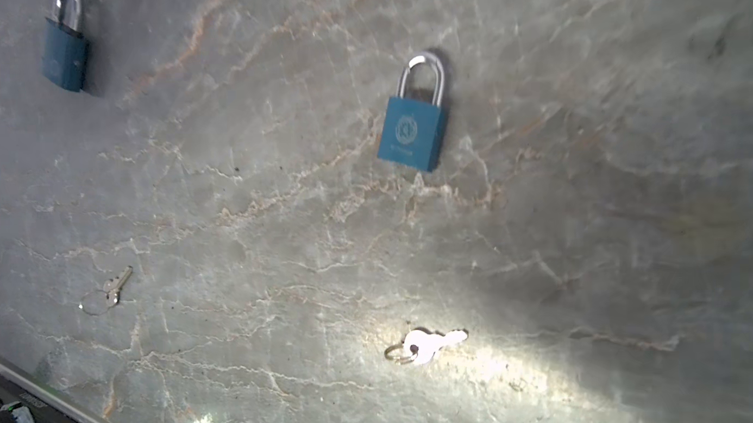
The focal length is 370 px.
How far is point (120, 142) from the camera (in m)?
0.252
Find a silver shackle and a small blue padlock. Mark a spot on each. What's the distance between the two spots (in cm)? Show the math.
Silver shackle: at (427, 58), depth ≈ 15.0 cm
Small blue padlock: at (413, 128), depth ≈ 14.6 cm
Difference across the image ≈ 2.9 cm
Depth difference = 15.0 − 14.6 = 0.4 cm
Distance = √(difference across the image² + depth difference²) = √(2.9² + 0.4²) = 2.9 cm
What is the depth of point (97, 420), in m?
0.309
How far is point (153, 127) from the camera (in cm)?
23.5
